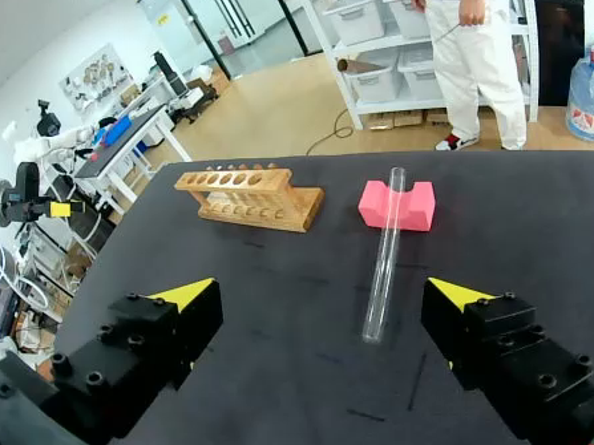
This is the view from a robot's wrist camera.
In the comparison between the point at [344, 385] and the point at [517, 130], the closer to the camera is the point at [344, 385].
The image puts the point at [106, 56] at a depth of 314 centimetres.
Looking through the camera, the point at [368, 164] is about 40 centimetres away.
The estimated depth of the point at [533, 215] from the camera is 23 centimetres.
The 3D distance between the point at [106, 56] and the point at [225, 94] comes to 227 centimetres.
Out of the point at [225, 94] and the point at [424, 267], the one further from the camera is the point at [225, 94].
